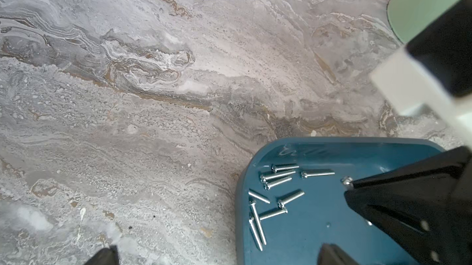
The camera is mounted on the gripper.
For the next grasp on the long screw at <260, 228>, shift left or shift right? Answer in JSON.
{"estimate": "right"}
How far forward of the tool tip is the long screw at <260, 228>, along the tool axis (cm)? Round it. Answer in JSON.
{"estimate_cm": 10}
